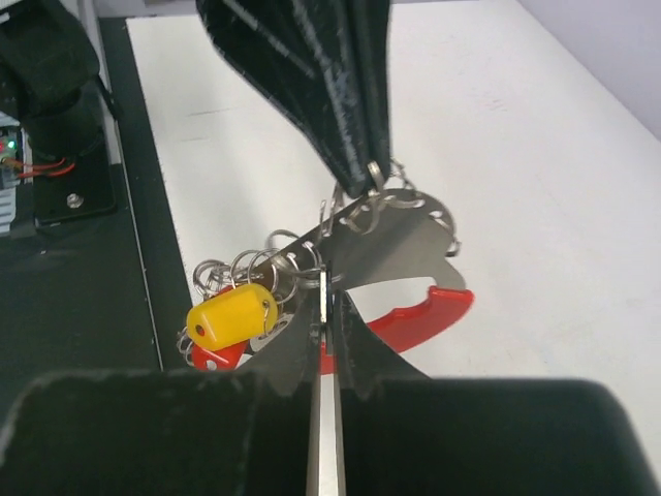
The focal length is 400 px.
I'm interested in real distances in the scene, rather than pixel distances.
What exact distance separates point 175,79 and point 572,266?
0.53m

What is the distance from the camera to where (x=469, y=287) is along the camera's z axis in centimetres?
41.6

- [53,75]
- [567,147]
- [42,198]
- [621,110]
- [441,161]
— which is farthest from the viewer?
[621,110]

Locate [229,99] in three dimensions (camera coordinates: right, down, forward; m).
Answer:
(-0.129, -0.194, 0.507)

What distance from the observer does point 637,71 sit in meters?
0.61

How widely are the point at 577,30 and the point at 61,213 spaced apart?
81.2cm

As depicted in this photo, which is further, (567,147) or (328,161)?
(567,147)

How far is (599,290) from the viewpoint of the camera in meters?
0.44

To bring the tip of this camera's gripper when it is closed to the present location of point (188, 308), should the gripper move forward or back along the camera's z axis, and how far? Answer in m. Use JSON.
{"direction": "forward", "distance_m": 0.211}

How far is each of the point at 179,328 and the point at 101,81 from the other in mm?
298

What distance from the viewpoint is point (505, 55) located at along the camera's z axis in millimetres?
662

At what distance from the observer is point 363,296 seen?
392 millimetres

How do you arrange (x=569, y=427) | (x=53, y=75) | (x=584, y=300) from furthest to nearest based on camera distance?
(x=584, y=300) > (x=53, y=75) > (x=569, y=427)

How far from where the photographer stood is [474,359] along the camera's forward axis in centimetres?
37.6

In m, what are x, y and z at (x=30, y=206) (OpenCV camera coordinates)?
(-0.287, -0.045, 0.380)

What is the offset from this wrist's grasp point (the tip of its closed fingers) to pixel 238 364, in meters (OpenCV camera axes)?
(-0.044, 0.036, 0.045)

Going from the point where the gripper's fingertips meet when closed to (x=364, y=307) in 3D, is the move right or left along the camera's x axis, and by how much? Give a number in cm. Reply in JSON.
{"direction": "right", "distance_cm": 3.2}

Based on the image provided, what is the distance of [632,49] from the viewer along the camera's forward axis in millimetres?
610

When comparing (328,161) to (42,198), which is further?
(42,198)

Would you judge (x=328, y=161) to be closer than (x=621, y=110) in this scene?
Yes

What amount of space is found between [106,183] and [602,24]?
76.2 centimetres

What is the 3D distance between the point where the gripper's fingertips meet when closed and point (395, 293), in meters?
0.26

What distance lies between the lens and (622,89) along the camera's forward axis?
636 millimetres

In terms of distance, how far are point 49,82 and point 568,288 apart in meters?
0.53

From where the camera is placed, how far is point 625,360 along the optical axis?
40.0 centimetres

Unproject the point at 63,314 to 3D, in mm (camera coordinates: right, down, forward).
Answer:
(-225, 51, 335)

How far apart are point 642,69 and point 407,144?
0.41 meters
